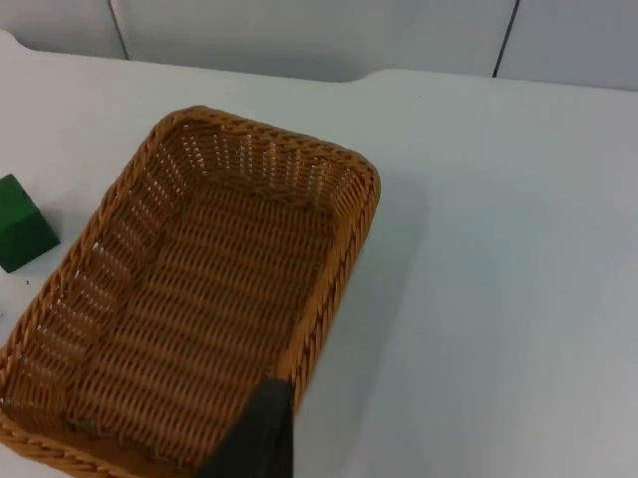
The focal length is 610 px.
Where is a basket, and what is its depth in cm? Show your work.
Position in the image: (346, 257)
Endpoints: (59, 264), (322, 348)
Apparent span = sqrt((322 - 59)^2 + (348 - 264)^2) = 276 px
True span: about 19.7 cm
Distance = focal length * true span / apparent span = 610 * 19.7 / 276 = 43.5 cm
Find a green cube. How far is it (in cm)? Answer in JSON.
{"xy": [22, 236], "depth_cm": 48.5}
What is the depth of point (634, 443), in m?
0.433
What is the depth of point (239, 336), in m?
0.464
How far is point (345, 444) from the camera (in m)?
0.432
